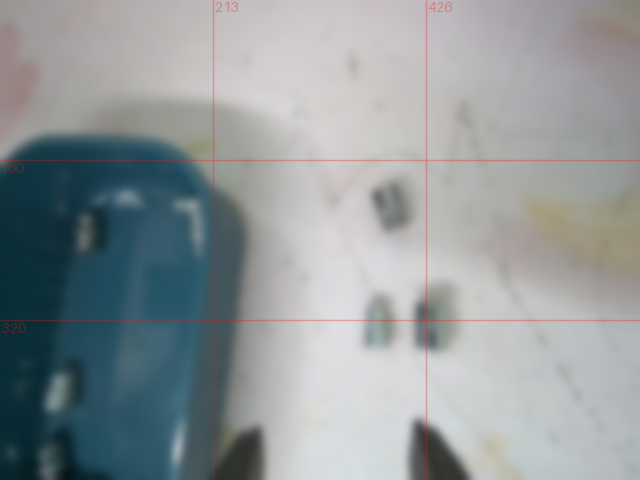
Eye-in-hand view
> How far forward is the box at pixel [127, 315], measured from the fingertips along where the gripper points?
0.159 m.
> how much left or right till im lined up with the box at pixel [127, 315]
Left 0.153 m.
